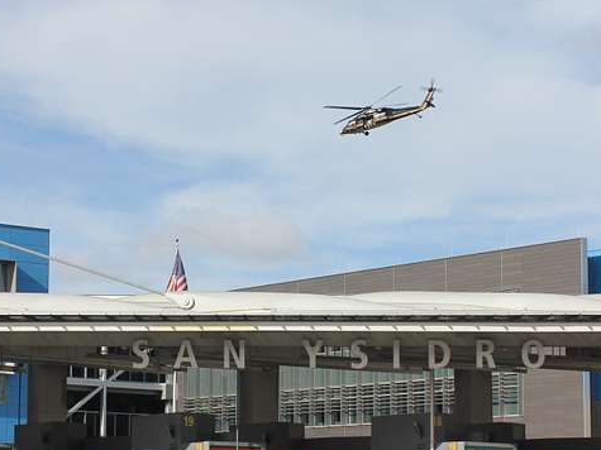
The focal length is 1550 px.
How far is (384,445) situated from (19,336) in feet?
27.2

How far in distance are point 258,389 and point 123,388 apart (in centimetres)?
3652

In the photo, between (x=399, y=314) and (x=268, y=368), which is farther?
(x=268, y=368)

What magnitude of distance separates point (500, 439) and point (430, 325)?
2.70m

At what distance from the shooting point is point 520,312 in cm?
3167

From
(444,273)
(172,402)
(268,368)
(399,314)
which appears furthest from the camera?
(444,273)

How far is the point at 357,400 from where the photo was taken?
65585 millimetres

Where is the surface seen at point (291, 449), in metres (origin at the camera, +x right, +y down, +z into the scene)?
(-0.19, 4.78, 32.88)

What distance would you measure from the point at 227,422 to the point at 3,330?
127ft

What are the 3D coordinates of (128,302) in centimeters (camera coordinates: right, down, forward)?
(-366, 166, 3279)

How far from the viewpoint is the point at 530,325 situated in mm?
31884

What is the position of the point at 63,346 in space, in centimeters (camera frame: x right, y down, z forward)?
(-552, 285, 3585)

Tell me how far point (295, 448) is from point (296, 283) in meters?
44.9

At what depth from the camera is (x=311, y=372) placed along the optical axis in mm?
66170

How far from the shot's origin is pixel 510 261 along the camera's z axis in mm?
67676

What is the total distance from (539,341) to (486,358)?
5.51 ft

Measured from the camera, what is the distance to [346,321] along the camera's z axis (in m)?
32.2

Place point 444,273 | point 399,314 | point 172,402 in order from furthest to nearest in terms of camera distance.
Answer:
point 444,273
point 172,402
point 399,314

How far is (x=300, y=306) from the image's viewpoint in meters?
32.8

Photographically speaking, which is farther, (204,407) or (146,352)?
(204,407)

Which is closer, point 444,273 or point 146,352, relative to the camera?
point 146,352

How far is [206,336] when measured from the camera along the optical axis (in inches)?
1313

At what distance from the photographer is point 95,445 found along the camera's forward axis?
34.3 metres
